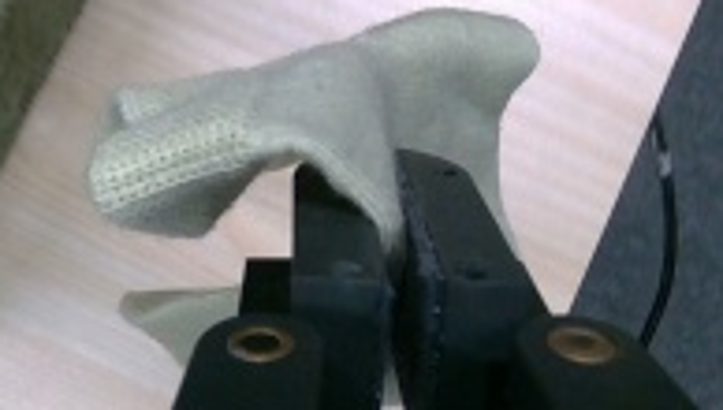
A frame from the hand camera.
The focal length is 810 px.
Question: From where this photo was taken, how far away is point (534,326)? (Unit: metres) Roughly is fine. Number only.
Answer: 0.08

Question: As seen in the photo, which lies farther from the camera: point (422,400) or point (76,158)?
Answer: point (76,158)

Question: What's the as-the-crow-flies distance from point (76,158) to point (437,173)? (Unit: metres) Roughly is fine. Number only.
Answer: 0.19

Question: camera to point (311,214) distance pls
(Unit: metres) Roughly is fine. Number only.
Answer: 0.10

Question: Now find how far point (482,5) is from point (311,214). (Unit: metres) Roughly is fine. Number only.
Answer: 0.21

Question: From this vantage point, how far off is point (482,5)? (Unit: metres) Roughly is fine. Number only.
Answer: 0.29

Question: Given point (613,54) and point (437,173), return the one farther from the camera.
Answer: point (613,54)

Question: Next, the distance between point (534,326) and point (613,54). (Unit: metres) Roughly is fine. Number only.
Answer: 0.24

